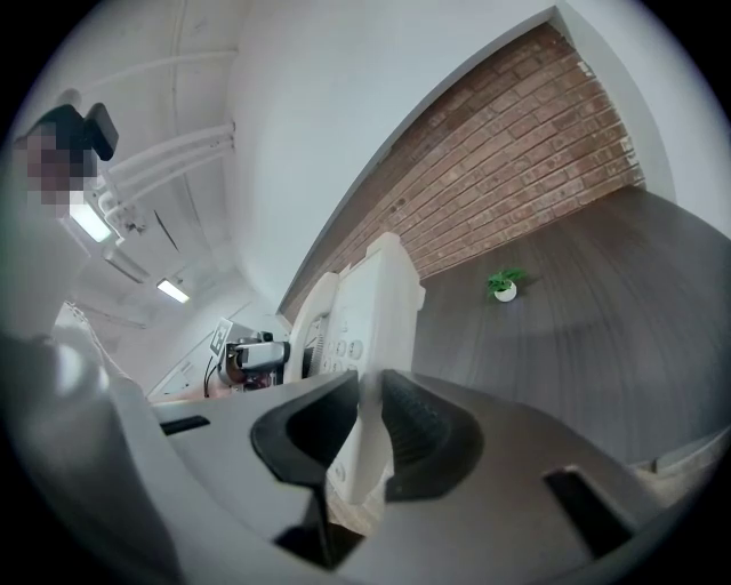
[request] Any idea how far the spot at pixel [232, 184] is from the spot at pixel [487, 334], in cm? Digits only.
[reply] 263.6
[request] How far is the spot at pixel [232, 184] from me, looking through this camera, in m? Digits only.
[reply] 1.544
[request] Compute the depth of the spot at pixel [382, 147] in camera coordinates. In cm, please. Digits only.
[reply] 62.5
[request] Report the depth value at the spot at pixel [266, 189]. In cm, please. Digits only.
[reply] 121.6
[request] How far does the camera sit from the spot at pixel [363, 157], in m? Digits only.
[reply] 0.677
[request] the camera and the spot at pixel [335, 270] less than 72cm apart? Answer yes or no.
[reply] No
